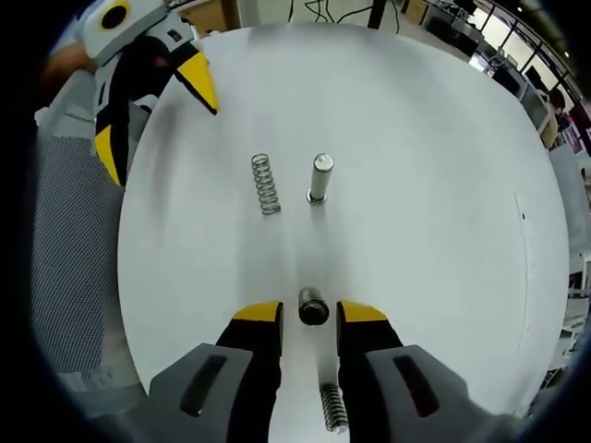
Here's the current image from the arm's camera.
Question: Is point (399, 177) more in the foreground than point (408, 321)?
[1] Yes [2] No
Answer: [2]

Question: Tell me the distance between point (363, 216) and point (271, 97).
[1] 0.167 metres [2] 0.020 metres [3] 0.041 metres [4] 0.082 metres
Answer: [1]

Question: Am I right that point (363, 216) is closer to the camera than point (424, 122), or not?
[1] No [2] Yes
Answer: [2]

